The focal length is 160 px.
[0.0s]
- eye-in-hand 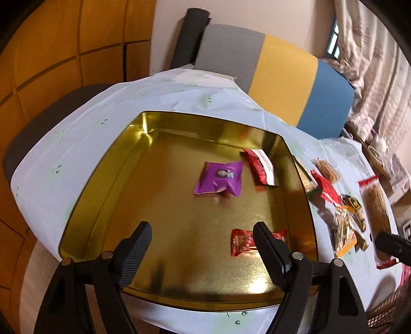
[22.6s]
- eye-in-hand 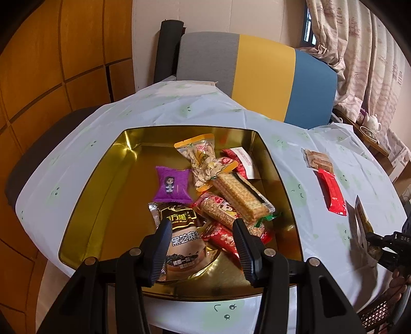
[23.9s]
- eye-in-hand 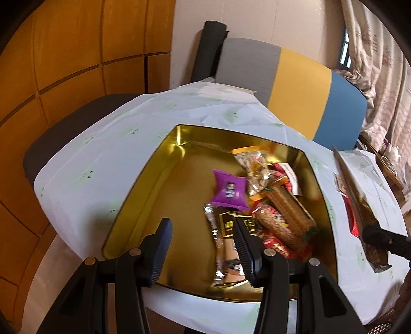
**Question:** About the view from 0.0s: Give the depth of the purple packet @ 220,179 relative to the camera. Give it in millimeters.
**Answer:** approximately 210 mm

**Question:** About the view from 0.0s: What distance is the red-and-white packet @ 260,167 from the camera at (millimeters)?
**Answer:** approximately 256 mm

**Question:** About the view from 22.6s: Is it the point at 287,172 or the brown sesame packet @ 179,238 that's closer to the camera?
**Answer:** the brown sesame packet @ 179,238

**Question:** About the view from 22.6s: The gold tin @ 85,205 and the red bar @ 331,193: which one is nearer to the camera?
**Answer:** the gold tin

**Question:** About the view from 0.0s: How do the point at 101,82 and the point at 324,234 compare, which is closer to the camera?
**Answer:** the point at 324,234

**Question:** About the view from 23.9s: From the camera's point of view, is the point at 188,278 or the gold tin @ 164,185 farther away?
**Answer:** the gold tin @ 164,185

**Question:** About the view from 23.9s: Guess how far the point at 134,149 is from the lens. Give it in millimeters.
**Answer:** approximately 324 mm

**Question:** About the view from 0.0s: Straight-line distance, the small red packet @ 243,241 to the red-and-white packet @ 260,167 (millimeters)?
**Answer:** approximately 132 mm

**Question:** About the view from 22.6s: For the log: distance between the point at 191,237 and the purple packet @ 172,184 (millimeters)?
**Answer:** approximately 83 mm

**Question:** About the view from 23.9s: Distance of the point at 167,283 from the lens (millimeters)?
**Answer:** approximately 159 mm

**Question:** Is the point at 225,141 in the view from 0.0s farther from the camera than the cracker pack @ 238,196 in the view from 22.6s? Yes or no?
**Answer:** yes

